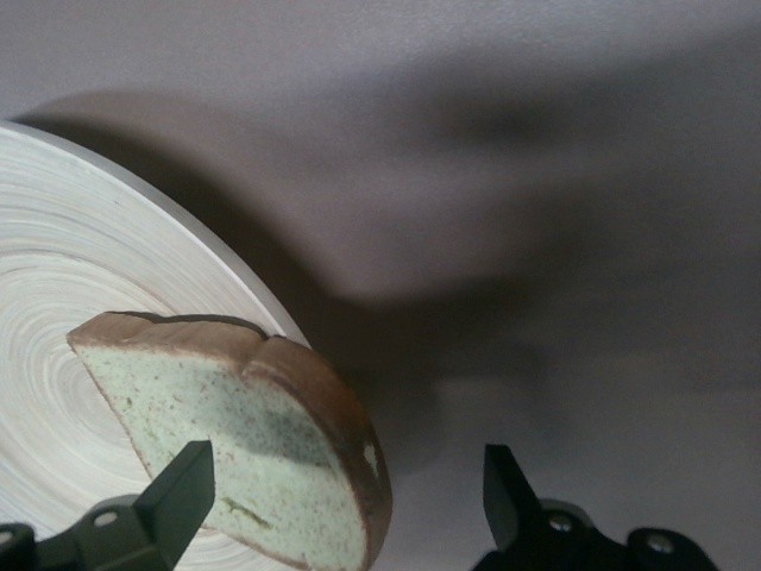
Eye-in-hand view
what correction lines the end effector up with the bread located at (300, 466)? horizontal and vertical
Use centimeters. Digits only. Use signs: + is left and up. +1.9, -0.4
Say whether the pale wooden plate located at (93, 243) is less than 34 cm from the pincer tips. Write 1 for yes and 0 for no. 1
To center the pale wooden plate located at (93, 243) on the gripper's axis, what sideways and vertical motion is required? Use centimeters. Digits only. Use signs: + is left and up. +11.0, +7.5
